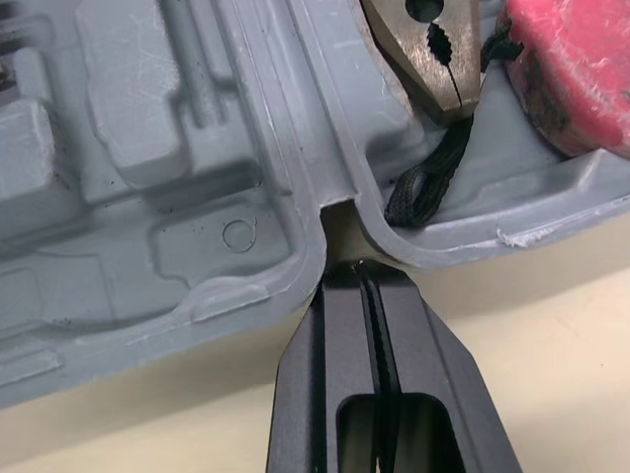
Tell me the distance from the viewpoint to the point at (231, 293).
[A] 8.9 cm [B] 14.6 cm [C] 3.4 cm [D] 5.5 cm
A

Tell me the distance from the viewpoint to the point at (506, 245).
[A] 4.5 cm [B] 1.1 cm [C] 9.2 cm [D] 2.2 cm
C

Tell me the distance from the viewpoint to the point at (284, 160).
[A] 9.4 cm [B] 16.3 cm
A

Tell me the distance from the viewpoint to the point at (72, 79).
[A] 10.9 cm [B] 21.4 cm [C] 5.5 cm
A

